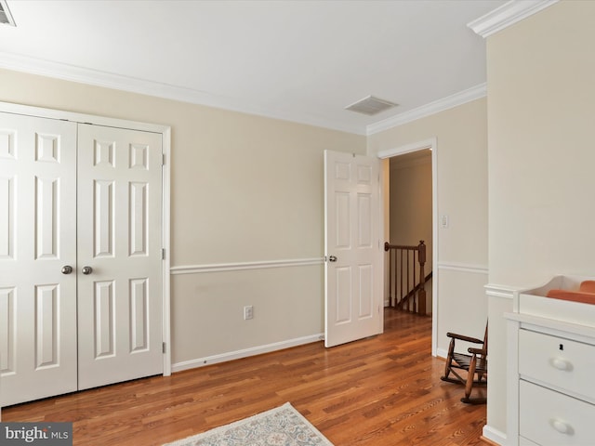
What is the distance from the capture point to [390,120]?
3674 millimetres

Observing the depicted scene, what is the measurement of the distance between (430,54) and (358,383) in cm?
264

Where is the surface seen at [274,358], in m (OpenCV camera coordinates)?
(-0.23, 1.37, 3.20)

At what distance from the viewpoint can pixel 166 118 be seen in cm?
286

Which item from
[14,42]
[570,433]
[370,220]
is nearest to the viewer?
[570,433]

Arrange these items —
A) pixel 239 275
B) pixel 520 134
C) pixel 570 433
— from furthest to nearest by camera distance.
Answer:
1. pixel 239 275
2. pixel 520 134
3. pixel 570 433

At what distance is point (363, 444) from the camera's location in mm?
1874

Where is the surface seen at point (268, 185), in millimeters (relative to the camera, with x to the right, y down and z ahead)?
(-312, -401, 3354)

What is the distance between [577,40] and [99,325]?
3.61 metres

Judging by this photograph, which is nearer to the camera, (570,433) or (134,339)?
(570,433)

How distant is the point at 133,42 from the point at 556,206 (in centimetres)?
277

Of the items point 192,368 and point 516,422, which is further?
point 192,368

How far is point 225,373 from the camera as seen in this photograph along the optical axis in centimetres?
285

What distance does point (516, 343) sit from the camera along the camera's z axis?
1.53 m

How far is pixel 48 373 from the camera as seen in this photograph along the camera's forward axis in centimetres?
238

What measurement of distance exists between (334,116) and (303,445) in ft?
10.1

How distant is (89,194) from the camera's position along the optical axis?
252 cm

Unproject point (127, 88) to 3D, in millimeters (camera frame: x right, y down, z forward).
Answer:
(-1443, -1143, 2680)

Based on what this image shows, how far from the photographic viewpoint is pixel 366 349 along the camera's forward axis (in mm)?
3420

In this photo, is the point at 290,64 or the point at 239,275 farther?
the point at 239,275

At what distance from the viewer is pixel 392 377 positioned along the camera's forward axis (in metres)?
2.75

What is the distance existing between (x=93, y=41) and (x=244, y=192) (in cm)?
165

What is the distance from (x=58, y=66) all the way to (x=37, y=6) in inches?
27.8
